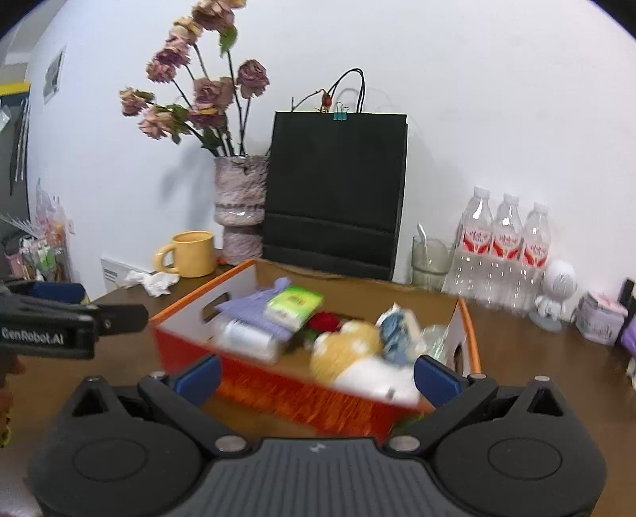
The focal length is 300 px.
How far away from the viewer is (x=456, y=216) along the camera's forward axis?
52.9 cm

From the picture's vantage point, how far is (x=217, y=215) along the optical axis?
588mm

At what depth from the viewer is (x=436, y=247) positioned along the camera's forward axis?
54.7 centimetres

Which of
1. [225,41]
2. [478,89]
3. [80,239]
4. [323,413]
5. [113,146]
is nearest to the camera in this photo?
[323,413]

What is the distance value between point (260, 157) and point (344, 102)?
0.687 feet

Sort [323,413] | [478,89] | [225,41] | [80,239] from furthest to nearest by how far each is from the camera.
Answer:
1. [80,239]
2. [478,89]
3. [225,41]
4. [323,413]

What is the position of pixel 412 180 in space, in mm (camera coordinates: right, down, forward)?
(184, -209, 537)

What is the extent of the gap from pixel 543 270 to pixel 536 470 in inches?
22.05

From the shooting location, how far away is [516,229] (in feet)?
1.468

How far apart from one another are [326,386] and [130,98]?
0.687 meters

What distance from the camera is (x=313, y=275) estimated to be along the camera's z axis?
1.447 feet

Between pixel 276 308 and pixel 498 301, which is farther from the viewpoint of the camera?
pixel 498 301

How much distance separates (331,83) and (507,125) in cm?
36.8

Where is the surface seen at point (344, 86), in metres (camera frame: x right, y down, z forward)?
(0.052, -0.412, 0.509)

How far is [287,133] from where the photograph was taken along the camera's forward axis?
0.486 metres

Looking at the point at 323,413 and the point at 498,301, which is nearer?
the point at 323,413

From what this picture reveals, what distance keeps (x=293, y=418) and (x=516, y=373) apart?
12.37 inches

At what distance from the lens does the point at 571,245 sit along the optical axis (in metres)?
0.438

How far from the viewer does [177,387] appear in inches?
3.48

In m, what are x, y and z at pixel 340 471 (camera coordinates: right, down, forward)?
(0.004, 0.035, 0.048)

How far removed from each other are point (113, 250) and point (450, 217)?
4.038 feet

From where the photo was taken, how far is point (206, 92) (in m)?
0.397
